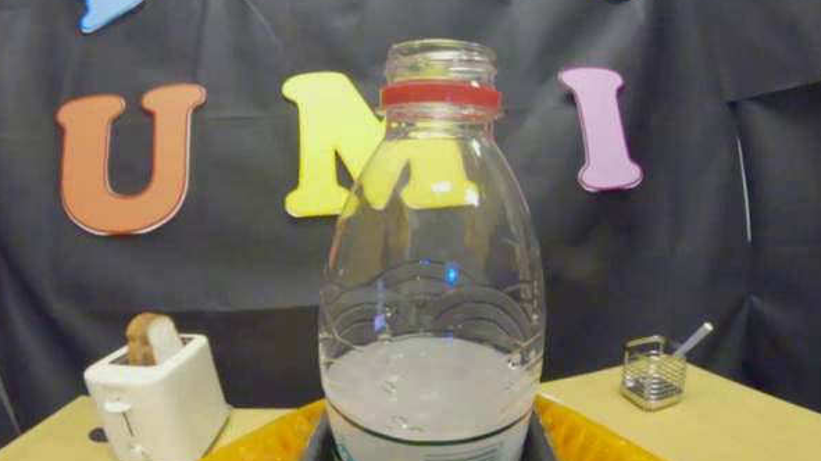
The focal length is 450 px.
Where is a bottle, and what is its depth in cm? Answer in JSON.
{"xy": [429, 329], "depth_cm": 9.8}
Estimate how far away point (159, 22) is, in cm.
70.8
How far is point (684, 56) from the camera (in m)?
0.908
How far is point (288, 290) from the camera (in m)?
0.743
